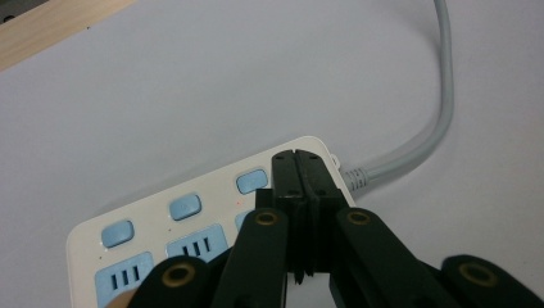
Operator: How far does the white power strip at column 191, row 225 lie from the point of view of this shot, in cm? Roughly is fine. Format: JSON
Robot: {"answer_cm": 16}
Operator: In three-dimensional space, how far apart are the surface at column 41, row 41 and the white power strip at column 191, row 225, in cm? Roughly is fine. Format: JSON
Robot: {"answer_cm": 29}
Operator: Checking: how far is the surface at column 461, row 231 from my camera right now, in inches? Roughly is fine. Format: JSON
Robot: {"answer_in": 7}
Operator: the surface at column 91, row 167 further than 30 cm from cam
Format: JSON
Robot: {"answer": false}
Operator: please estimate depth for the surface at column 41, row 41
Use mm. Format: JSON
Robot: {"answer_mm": 296}
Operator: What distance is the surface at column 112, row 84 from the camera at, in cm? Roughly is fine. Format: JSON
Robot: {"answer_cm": 24}
